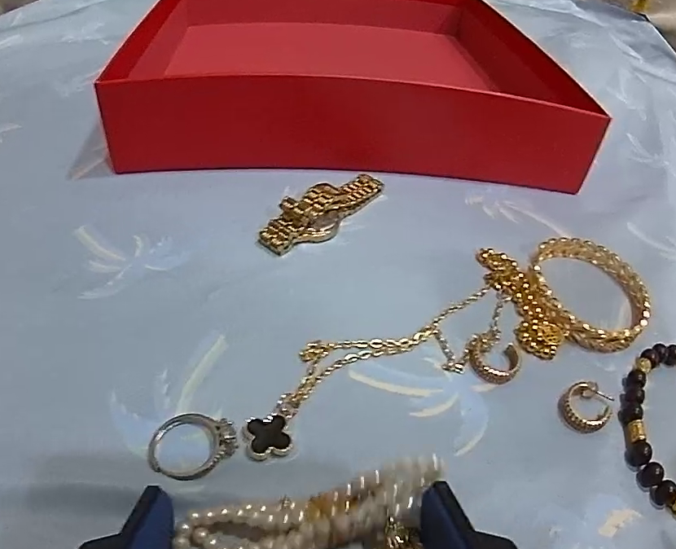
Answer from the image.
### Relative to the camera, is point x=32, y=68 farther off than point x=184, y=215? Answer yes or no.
yes

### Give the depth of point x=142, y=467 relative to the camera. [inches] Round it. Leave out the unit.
5

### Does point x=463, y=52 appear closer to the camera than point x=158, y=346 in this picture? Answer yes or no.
no

